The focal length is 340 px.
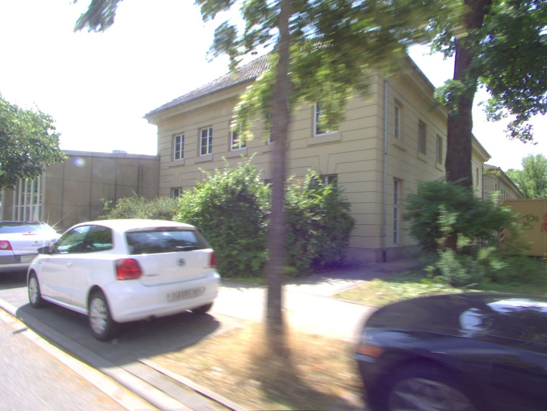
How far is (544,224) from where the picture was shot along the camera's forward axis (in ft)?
46.8

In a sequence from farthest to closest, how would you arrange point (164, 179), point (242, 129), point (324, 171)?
point (164, 179)
point (324, 171)
point (242, 129)

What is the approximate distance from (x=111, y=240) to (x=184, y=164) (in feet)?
52.8

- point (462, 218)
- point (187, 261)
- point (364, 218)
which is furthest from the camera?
point (364, 218)

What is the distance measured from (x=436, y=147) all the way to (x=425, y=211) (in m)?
11.6

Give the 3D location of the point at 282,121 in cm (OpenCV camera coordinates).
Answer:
(10, -85, 353)

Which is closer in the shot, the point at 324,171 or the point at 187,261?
the point at 187,261

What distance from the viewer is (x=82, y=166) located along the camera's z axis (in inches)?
719

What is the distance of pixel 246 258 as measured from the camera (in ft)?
27.6

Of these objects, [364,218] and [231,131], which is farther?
[364,218]

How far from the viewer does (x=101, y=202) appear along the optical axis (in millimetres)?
18888

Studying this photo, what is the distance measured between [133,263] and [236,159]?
13450 millimetres

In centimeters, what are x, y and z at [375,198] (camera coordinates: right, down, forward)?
(375, -24, 1215)

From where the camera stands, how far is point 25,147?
39.8 ft

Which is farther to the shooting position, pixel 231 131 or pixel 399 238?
pixel 399 238

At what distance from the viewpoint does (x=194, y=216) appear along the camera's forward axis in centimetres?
964

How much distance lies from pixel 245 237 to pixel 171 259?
4.60m

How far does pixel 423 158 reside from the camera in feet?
54.0

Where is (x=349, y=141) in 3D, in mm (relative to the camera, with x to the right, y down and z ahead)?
(2966, -2386, 12918)

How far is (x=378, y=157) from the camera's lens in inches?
484

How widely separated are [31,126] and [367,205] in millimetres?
12068

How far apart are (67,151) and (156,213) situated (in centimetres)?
906

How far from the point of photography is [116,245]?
4.30m
